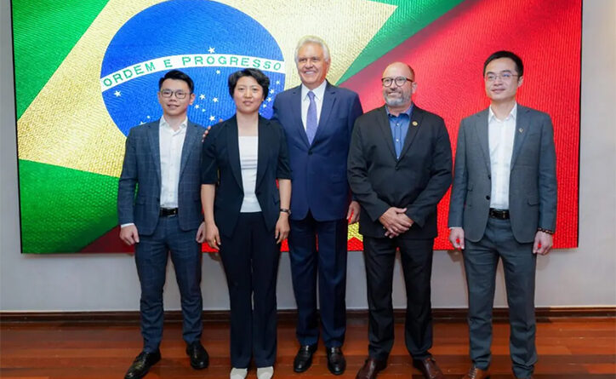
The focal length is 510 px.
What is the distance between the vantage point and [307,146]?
2.92 m

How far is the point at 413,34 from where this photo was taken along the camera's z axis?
3627 mm

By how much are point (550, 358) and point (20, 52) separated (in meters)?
4.16

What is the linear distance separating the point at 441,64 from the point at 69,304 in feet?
10.9

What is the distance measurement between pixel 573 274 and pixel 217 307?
8.96ft

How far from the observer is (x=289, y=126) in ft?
9.71

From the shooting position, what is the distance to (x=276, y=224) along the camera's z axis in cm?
281

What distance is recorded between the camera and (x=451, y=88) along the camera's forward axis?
365 cm

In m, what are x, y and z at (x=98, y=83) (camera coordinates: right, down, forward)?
(-1.52, -0.77, 3.67)

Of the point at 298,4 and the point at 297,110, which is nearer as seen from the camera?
the point at 297,110

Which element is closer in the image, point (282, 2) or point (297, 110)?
point (297, 110)

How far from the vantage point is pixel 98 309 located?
12.9ft

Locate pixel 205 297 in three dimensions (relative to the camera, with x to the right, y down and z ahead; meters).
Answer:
(-0.79, 0.83, 3.89)

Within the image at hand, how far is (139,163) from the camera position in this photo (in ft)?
9.66

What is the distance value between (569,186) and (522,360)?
59.6 inches

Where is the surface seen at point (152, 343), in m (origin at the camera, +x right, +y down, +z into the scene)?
(-0.94, 0.94, 3.09)

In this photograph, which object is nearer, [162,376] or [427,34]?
[162,376]

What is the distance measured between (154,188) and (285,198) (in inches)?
30.0

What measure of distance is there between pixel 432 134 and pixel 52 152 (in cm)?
272

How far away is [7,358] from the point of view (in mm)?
3328

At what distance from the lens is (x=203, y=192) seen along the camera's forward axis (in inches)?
110
